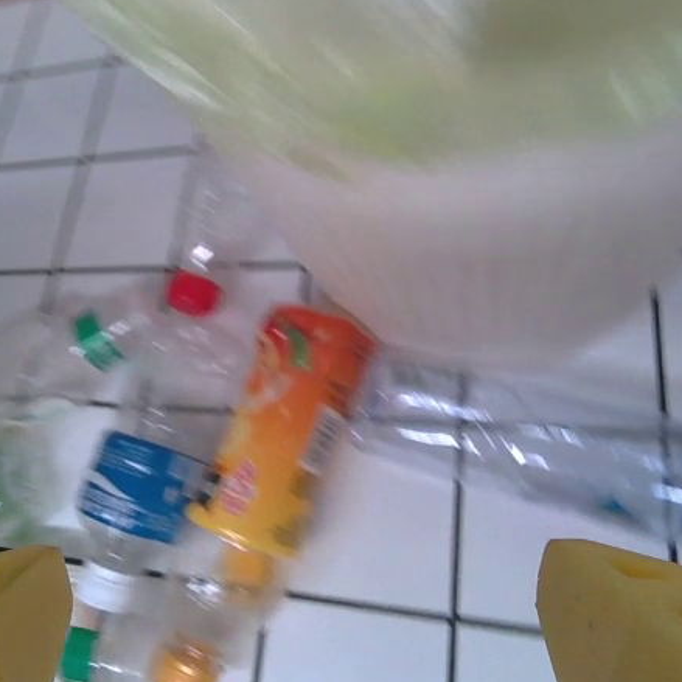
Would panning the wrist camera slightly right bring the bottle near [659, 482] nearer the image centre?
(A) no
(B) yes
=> B
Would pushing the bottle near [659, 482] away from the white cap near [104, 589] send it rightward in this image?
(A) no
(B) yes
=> B
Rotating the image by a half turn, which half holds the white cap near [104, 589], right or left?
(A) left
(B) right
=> B
